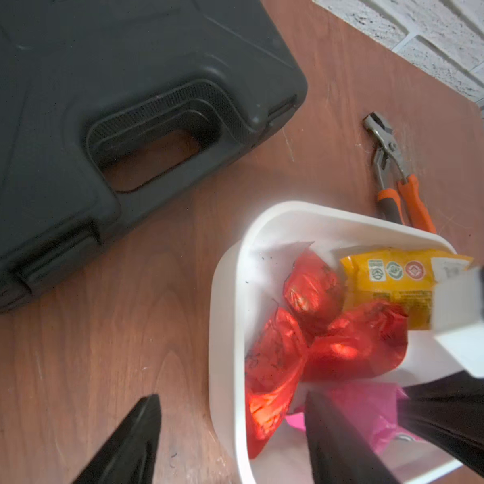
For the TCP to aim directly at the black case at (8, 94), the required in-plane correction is 9.3 centimeters to the left and 9.0 centimeters up.
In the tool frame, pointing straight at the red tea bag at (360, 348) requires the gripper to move down.
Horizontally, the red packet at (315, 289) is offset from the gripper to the right.
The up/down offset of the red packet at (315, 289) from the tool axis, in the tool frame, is 3.4 centimeters down.
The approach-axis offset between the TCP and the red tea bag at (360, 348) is 7.8 centimeters.
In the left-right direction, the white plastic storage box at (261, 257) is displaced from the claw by 2.0 centimeters to the right.
